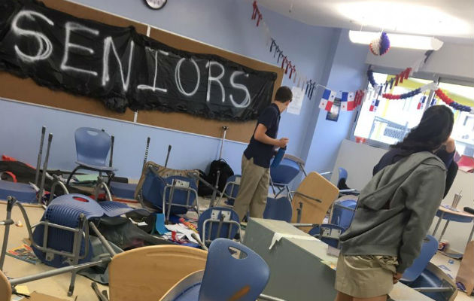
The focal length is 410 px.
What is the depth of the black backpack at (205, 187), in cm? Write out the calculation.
Opposite edges: (204, 171), (202, 197)
Physical size ~ 36.2 cm
Size in pixels = sqrt((204 - 202)**2 + (197 - 171)**2) = 26 px
Distance from the camera = focal length * physical size / size in pixels = 410 * 36.2 / 26 = 570.8 cm
